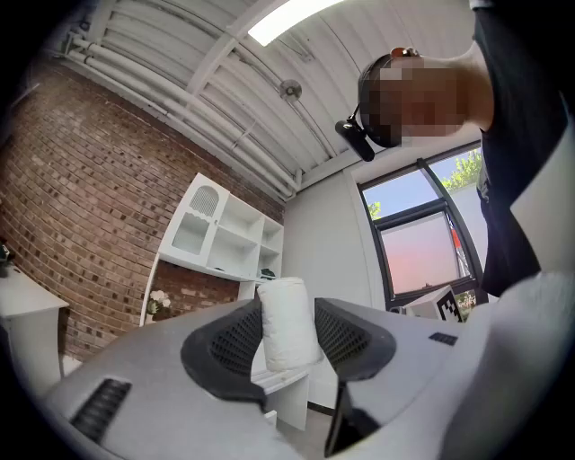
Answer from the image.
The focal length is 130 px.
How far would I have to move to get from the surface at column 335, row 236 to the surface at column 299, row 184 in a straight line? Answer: About 3.1 feet.
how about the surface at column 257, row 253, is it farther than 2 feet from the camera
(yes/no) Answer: Yes.
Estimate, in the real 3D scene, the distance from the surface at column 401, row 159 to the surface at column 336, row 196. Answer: About 3.4 feet.
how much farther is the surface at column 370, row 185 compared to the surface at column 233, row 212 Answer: About 1.1 feet.
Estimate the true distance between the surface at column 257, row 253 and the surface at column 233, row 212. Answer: About 1.7 feet.
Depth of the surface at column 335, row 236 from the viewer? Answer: About 4.7 feet.
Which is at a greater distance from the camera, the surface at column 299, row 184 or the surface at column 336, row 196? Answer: The surface at column 299, row 184.
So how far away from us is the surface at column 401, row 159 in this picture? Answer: About 4.4 feet.
